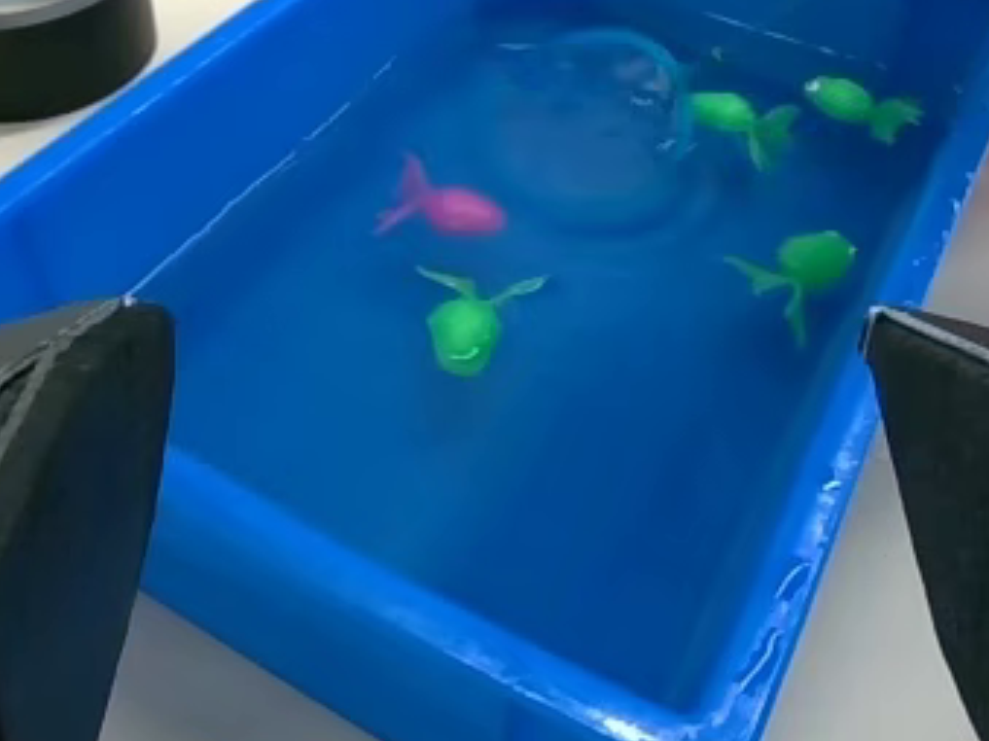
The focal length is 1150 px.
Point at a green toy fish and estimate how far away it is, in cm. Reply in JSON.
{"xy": [844, 100], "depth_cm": 36.9}
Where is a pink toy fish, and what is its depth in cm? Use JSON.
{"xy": [462, 211], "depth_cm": 33.1}
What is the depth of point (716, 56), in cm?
39.0
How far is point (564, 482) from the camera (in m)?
0.265
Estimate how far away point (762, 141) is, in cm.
36.0
